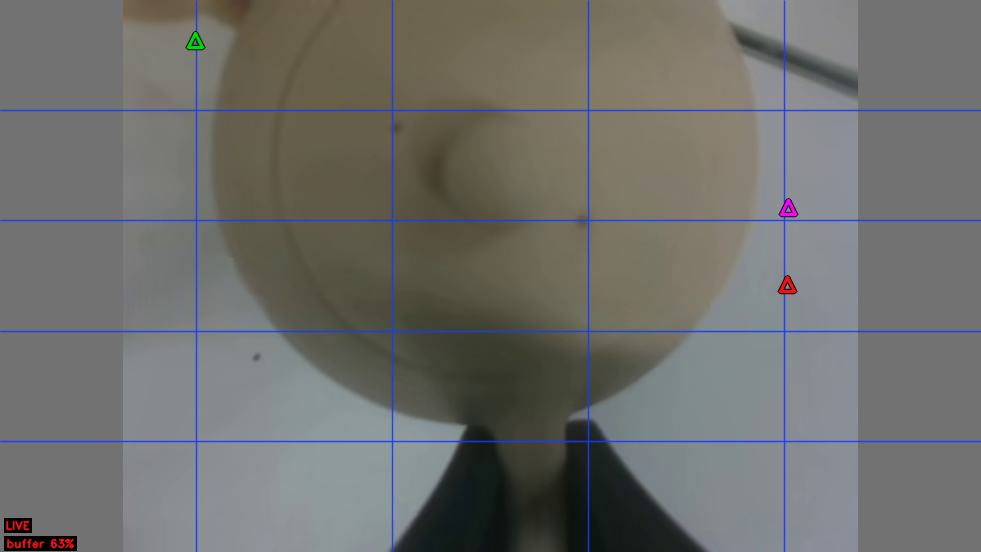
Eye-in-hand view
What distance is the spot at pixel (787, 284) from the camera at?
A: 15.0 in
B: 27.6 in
A
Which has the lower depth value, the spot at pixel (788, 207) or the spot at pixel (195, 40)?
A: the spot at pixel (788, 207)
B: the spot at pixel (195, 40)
B
